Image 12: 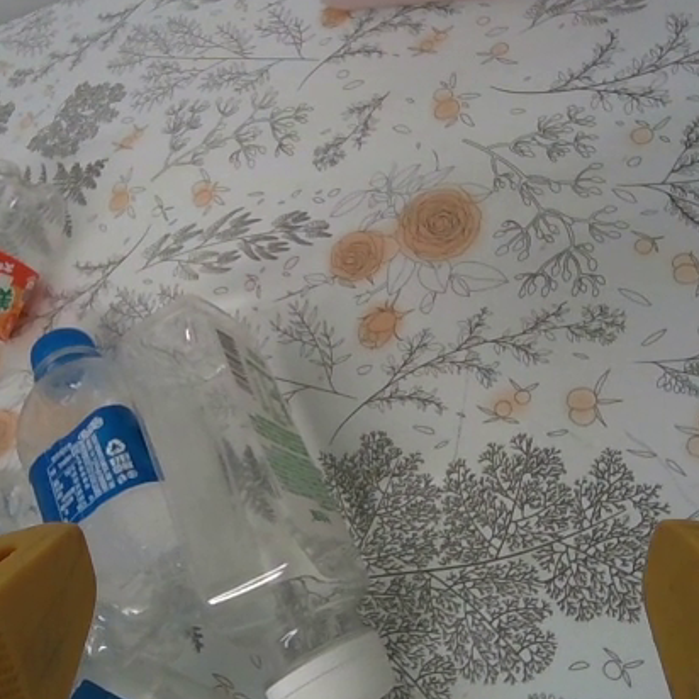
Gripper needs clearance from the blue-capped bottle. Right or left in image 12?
right
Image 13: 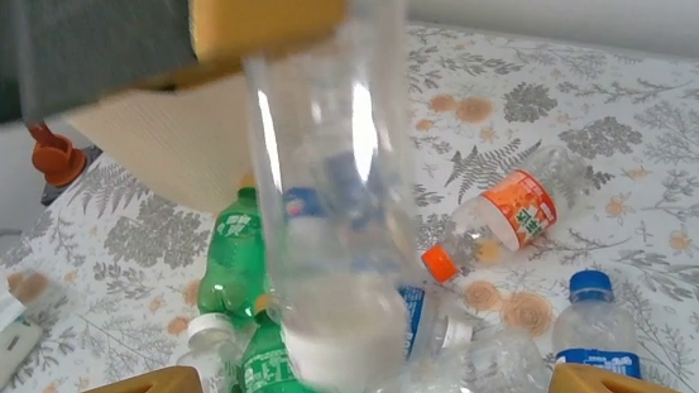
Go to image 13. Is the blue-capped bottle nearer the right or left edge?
right
